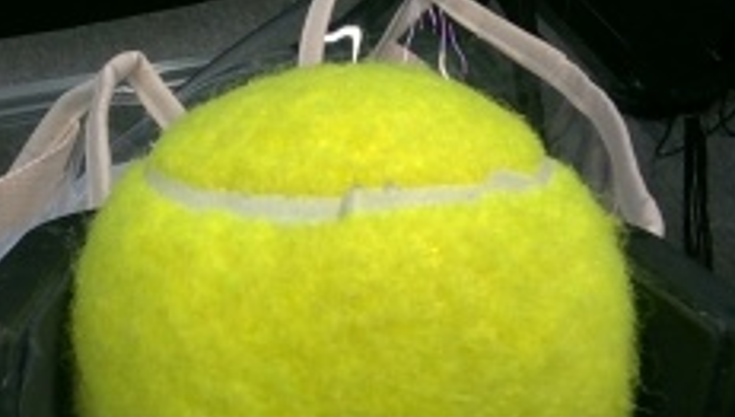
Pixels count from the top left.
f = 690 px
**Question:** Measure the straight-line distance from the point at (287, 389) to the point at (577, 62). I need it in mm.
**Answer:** 1715

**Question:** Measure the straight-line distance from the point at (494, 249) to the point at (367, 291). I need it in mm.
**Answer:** 13

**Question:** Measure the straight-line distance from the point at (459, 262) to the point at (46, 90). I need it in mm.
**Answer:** 1333

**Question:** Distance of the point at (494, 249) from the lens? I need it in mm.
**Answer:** 68

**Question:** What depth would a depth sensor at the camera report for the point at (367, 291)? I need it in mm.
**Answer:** 63

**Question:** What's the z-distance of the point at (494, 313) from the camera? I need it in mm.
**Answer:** 66

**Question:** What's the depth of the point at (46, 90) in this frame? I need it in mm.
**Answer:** 1230

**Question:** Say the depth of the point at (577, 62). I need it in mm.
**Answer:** 1669

